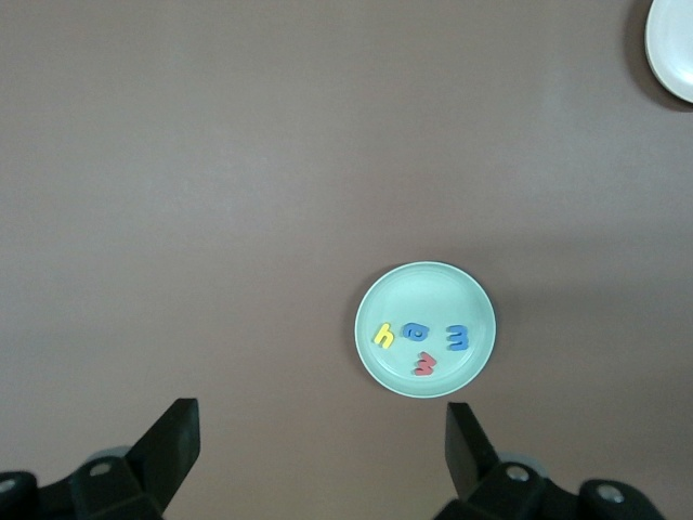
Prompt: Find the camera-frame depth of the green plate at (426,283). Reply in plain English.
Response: Roughly 60.6 cm from the viewpoint.

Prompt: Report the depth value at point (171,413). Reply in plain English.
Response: Close to 13.5 cm.

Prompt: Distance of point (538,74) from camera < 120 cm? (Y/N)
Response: Y

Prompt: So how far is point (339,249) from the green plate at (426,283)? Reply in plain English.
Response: About 13.4 cm.

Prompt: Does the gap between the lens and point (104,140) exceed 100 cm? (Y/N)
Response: N

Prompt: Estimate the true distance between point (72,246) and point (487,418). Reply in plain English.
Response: roughly 67.2 cm

